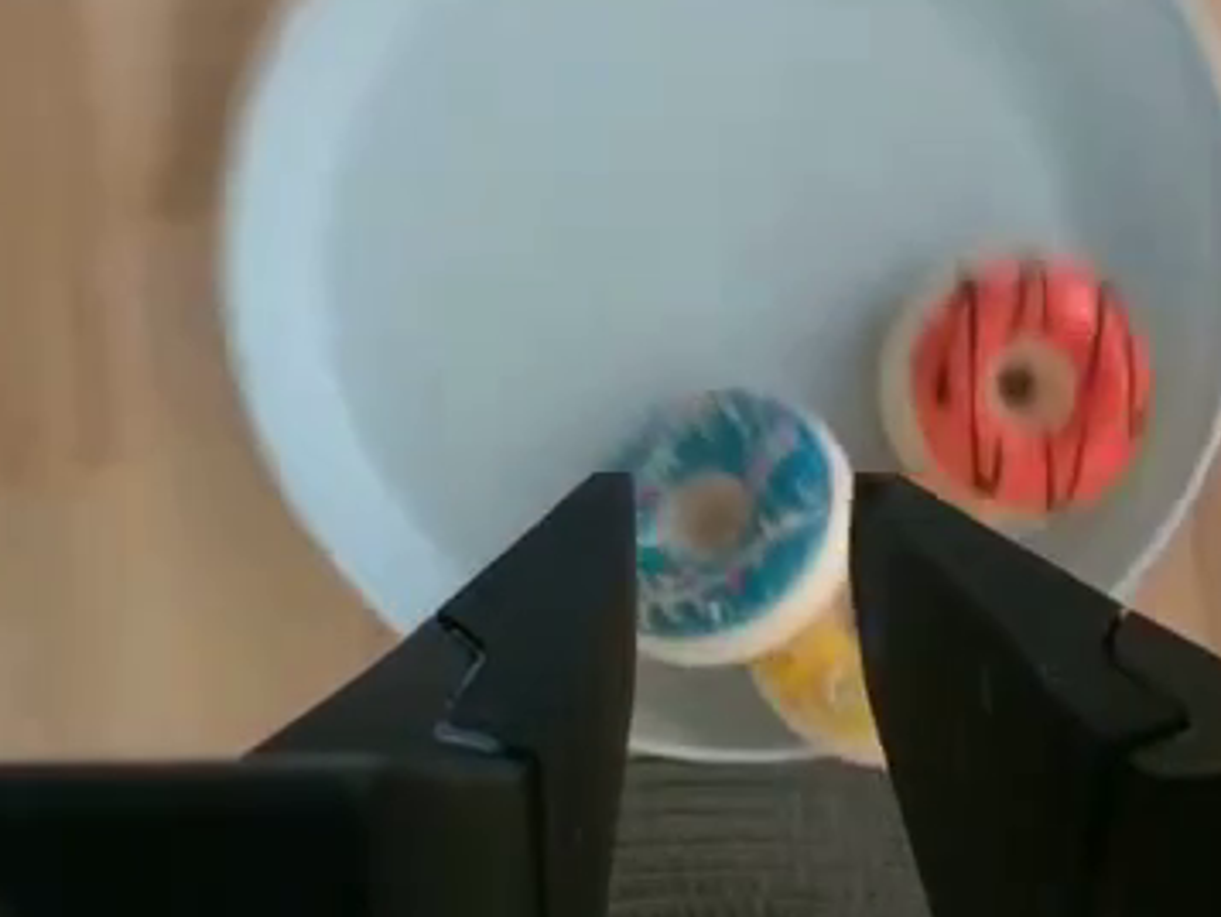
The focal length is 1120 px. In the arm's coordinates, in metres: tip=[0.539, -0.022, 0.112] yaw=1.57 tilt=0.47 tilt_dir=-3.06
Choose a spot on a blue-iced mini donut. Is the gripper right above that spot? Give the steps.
Blue-iced mini donut: at (733, 518)
Where the gripper would land: (747, 508)
Gap right in the picture ~ -0.002 m
Gap up in the picture ~ -0.001 m
Picture right, in the arm's axes = (cos(yaw), sin(yaw)) = (cos(1.57), sin(1.57)) = (0.001, 1.000)
Picture up, in the arm's axes = (-sin(yaw), cos(yaw)) = (-1.000, 0.001)
Move = gap right * picture right + gap up * picture up = -0.002 * (0.001, 1.000) + (-0.001) * (-1.000, 0.001) = (0.001, -0.002) m
New position = tip + move = (0.539, -0.022) + (0.001, -0.002) = (0.540, -0.024) m
Distance to move = sqrt(0.001**2 + (-0.002)**2) = 0.002 m
Lined up (within 0.02 m)? 0.002 < 0.02, so yes
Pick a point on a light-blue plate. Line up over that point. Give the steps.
Light-blue plate: at (593, 141)
Where the gripper would land: (747, 508)
Gap right in the picture ~ -0.028 m
Gap up in the picture ~ 0.071 m
Picture right, in the arm's axes = (cos(yaw), sin(yaw)) = (cos(1.57), sin(1.57)) = (0.001, 1.000)
Picture up, in the arm's axes = (-sin(yaw), cos(yaw)) = (-1.000, 0.001)
Move = gap right * picture right + gap up * picture up = -0.028 * (0.001, 1.000) + 0.071 * (-1.000, 0.001) = (-0.071, -0.028) m
New position = tip + move = (0.539, -0.022) + (-0.071, -0.028) = (0.468, -0.050) m
Distance to move = sqrt((-0.071)**2 + (-0.028)**2) = 0.076 m
Lined up already (within 0.02 m)? 0.076 >= 0.02, so no
